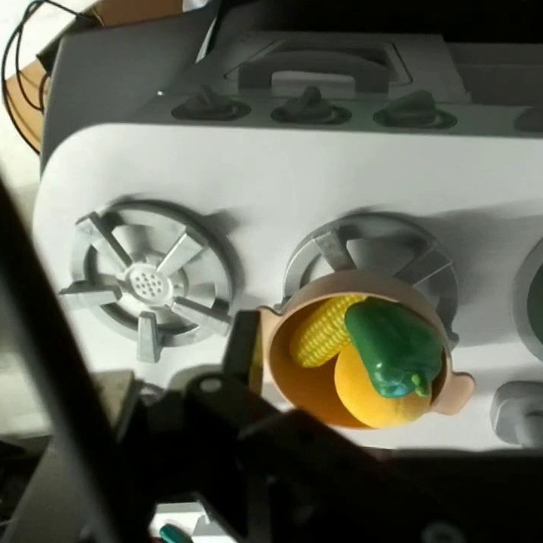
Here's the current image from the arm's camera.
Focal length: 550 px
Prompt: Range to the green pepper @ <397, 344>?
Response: From the viewpoint of this photo, the green pepper @ <397, 344> is 0.310 metres away.

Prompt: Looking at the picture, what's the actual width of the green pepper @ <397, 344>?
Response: The true width of the green pepper @ <397, 344> is 0.044 metres.

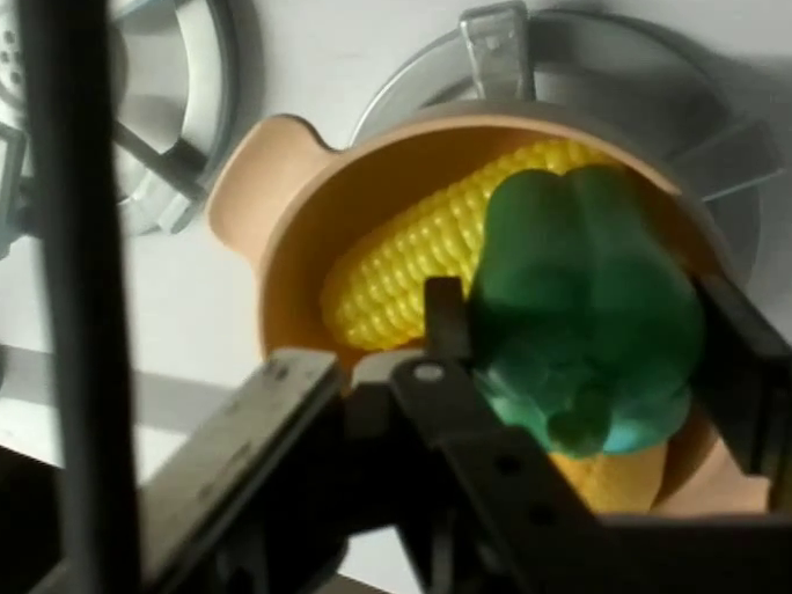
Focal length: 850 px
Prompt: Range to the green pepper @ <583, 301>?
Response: From the viewpoint of this photo, the green pepper @ <583, 301> is 0.150 metres away.

